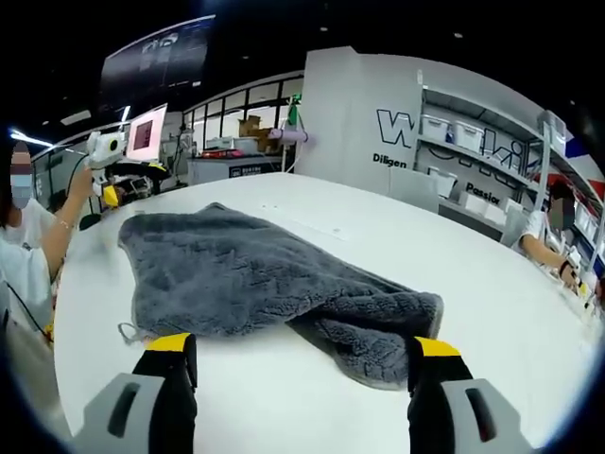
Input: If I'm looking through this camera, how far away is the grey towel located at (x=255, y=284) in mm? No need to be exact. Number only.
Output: 228
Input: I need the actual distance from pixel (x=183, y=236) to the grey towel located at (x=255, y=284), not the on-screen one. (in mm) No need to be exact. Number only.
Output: 203
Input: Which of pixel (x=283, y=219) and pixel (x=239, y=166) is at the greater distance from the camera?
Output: pixel (x=239, y=166)
